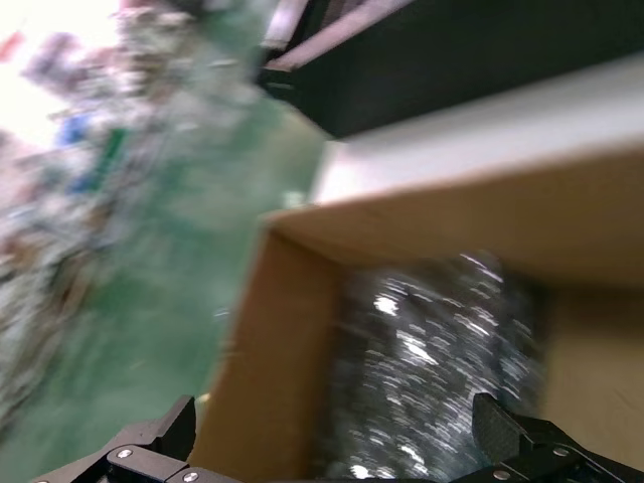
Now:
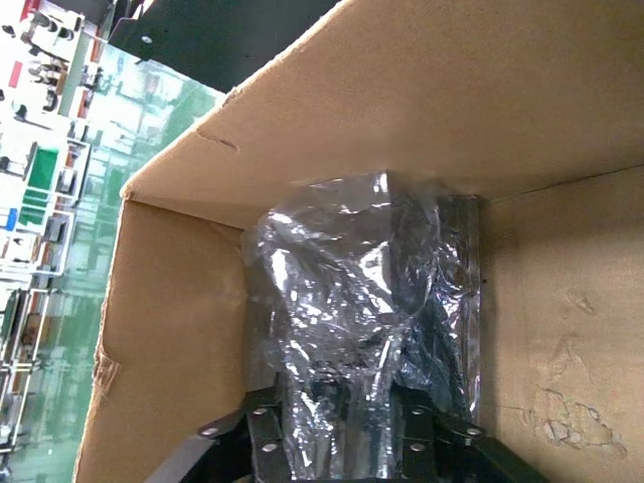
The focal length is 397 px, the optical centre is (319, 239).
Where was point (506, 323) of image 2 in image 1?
[558, 398]
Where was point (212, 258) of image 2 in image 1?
[319, 284]
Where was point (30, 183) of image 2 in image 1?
[106, 154]
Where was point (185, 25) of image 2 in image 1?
[324, 83]
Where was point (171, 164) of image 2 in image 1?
[327, 215]
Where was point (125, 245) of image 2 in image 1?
[264, 261]
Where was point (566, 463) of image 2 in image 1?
out of view
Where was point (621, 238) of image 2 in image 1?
out of view
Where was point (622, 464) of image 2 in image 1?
out of view
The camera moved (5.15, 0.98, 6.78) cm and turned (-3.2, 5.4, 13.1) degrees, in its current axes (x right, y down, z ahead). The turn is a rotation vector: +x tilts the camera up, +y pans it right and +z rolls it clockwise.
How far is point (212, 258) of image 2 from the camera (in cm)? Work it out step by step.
Same point in image 1: (319, 284)
Lens distortion: small
Without the rotation = (319, 284) rotated by (3.2, -5.4, -13.1) degrees = (290, 265)
Disparity in x = 290 - 212 = 78 px
Pixels from centre = 290 - 319 = -29 px
Depth = (focal length * move right - pixels from centre * move ahead) / disparity = (397 * 5.15 - (-29) * 6.78) / 78 = (2044.55 - (-196.62)) / 78 = 2241.17 / 78 = 28.7 cm
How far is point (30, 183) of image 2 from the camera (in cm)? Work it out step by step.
Same point in image 1: (106, 154)
Lens distortion: small
Without the rotation = (106, 154) rotated by (3.2, -5.4, -13.1) degrees = (35, 184)
Disparity in x = 35 - 30 = 5 px, too small to triangulate
Estimated depth ~ 529.5 cm
